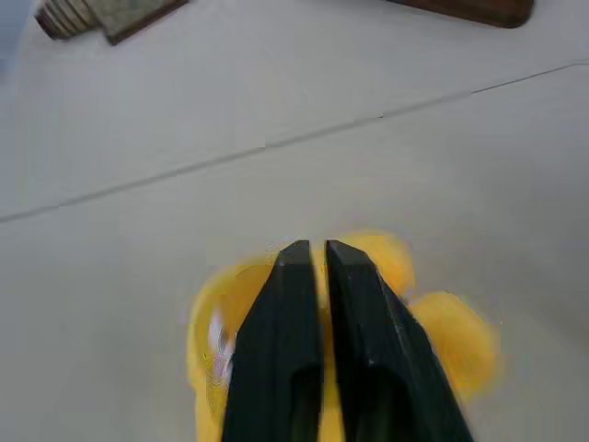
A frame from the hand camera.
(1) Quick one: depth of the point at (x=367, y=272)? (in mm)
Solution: 75 millimeters
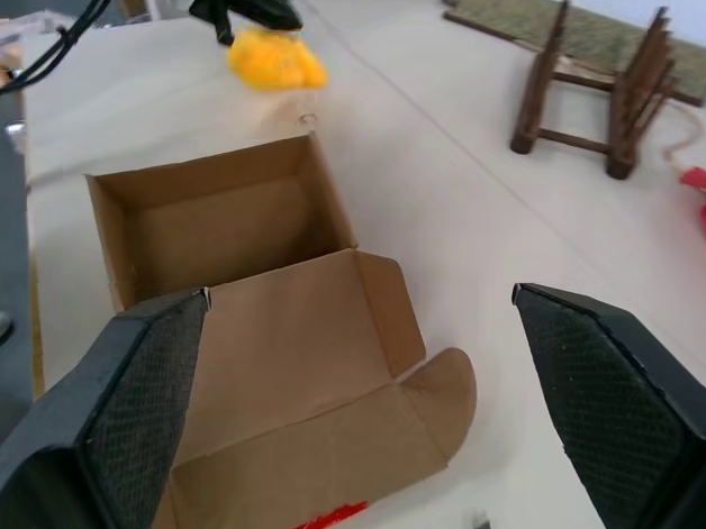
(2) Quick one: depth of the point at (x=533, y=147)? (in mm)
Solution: 453 millimeters
